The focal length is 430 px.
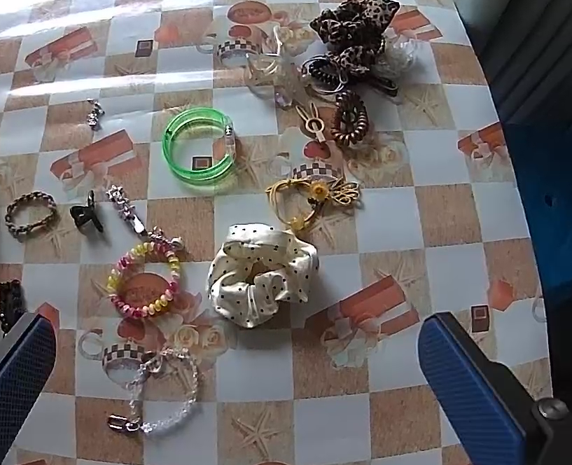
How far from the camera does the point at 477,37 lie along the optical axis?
0.505 meters

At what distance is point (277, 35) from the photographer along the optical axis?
17.45 inches

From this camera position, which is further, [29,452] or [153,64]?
[153,64]

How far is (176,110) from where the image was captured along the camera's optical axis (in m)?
0.439

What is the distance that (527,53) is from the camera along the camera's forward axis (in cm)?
53.1

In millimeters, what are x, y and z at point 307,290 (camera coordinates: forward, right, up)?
(362, 19, -49)

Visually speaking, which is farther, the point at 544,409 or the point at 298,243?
the point at 298,243

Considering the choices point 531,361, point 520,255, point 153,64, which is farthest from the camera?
point 153,64

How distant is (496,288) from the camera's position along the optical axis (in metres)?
0.394

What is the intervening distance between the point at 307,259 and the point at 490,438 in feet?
0.917

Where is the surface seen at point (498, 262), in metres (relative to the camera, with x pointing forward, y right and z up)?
(0.402, 0.217, -0.034)

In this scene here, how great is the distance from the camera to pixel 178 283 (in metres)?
0.384

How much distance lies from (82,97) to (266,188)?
0.242 meters

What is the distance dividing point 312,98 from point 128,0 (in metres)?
0.284

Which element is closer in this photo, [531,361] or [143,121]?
[531,361]

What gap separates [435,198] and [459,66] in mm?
186

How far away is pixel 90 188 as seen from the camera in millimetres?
407

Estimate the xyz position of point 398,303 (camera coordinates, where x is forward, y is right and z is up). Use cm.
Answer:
(38.7, 10.4, -6.6)

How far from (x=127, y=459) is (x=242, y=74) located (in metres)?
0.412

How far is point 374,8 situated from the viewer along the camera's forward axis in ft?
1.411

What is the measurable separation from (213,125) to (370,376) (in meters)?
0.291

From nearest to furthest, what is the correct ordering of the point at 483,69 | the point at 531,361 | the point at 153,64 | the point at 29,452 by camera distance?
the point at 29,452, the point at 531,361, the point at 153,64, the point at 483,69

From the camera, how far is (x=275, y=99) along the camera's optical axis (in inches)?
17.57
